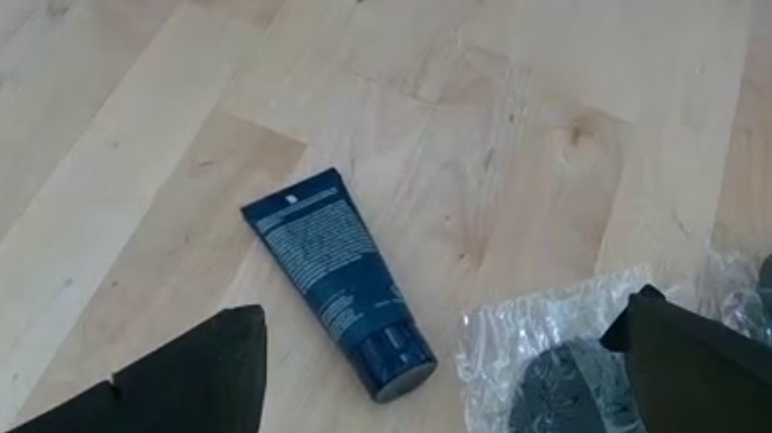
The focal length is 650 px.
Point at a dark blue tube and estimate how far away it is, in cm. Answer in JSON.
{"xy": [337, 283], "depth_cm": 25.1}
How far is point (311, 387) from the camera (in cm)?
25.1
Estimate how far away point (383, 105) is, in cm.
31.0
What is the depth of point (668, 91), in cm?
32.9
